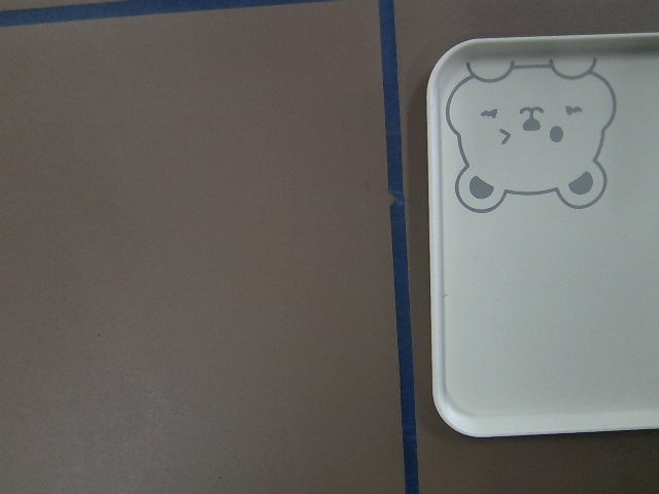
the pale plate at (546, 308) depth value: 33.4cm
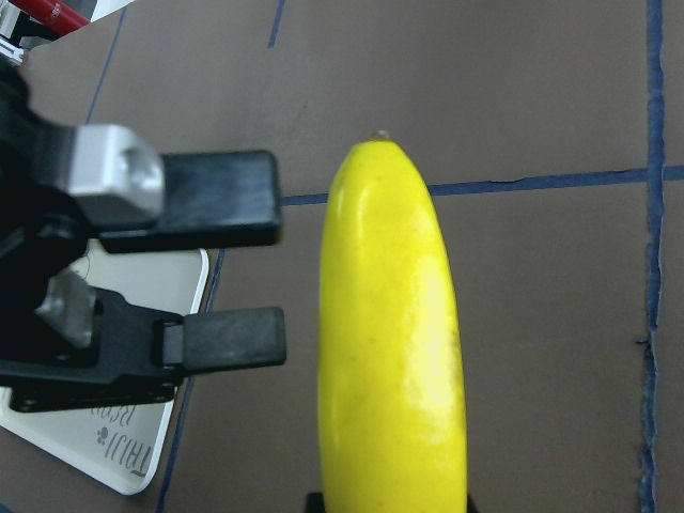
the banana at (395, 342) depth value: 11.1cm
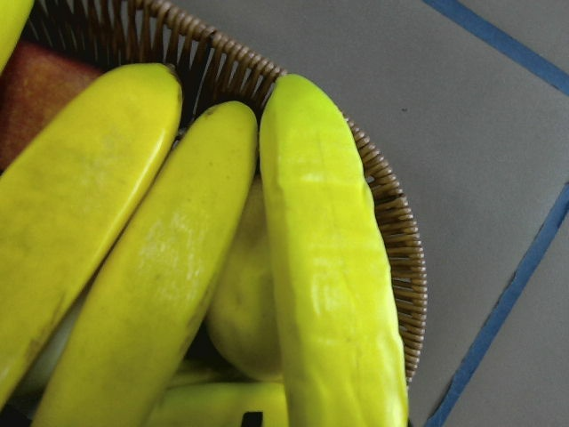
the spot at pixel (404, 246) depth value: 19.0cm
